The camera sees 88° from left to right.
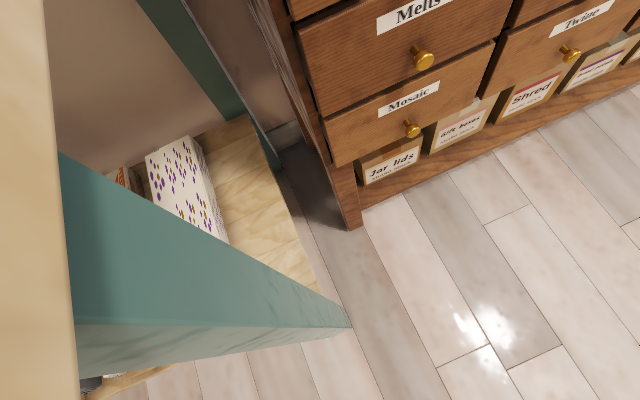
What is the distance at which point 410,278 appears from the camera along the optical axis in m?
0.862

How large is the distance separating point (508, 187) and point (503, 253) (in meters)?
0.185

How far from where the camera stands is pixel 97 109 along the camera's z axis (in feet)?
2.306

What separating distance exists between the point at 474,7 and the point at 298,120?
591mm

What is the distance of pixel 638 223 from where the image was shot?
2.676ft

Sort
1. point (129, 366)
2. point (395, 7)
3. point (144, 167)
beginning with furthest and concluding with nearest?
1. point (144, 167)
2. point (395, 7)
3. point (129, 366)

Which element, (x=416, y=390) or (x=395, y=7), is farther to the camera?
(x=416, y=390)

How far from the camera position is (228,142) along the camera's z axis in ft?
2.449

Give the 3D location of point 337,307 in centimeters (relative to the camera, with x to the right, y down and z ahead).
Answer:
(3.8, 23.1, 71.6)

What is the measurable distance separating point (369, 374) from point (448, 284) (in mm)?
294

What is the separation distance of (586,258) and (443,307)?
0.364m

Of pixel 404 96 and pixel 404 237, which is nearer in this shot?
pixel 404 96

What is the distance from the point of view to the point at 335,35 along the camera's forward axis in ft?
1.018

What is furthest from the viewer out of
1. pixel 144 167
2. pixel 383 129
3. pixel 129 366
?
pixel 144 167

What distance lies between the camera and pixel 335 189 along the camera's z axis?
650 millimetres

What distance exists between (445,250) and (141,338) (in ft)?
2.795

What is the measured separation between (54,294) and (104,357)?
0.081m

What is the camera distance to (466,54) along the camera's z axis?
0.422 m

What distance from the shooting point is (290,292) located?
0.334 meters

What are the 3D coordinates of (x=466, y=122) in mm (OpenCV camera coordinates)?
(338, -179, 768)

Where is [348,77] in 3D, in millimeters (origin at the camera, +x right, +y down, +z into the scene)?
(31, -135, 366)

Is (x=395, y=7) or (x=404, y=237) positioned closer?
(x=395, y=7)

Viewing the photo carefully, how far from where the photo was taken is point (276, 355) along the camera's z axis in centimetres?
85.1
